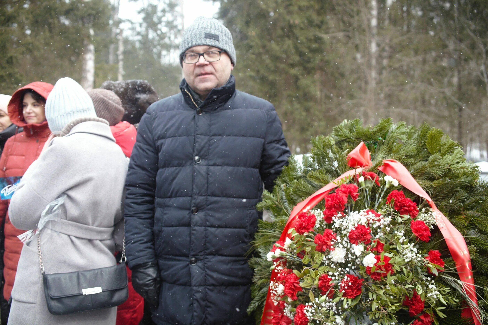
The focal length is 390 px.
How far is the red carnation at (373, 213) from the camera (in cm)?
167.5
